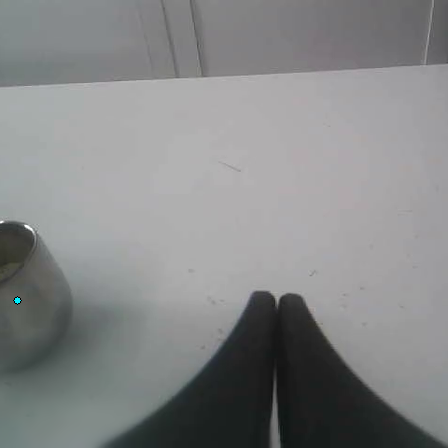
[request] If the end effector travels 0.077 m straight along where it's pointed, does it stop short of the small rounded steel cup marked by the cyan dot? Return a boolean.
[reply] True
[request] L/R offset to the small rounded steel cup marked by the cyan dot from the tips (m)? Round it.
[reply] Around 0.16 m to the left.
